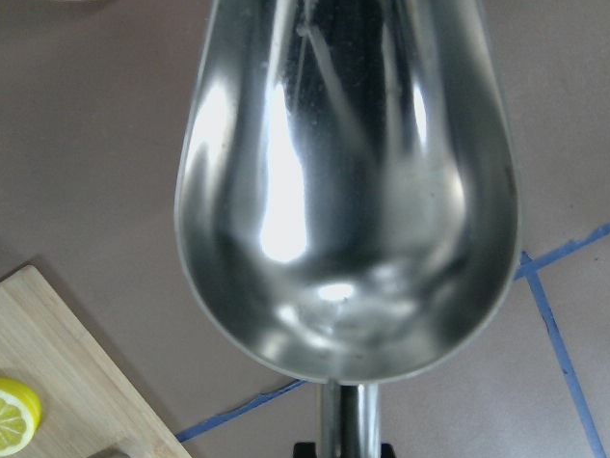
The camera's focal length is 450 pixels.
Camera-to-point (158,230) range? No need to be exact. approx. 349 mm
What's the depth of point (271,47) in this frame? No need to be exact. approx. 181 mm
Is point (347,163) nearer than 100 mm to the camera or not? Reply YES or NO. NO
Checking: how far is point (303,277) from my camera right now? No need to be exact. approx. 160 mm
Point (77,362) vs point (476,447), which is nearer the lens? point (77,362)
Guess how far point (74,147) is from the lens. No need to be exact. approx. 329 mm
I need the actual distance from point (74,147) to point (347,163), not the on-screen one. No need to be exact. approx. 250 mm
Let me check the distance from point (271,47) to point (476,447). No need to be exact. approx. 410 mm
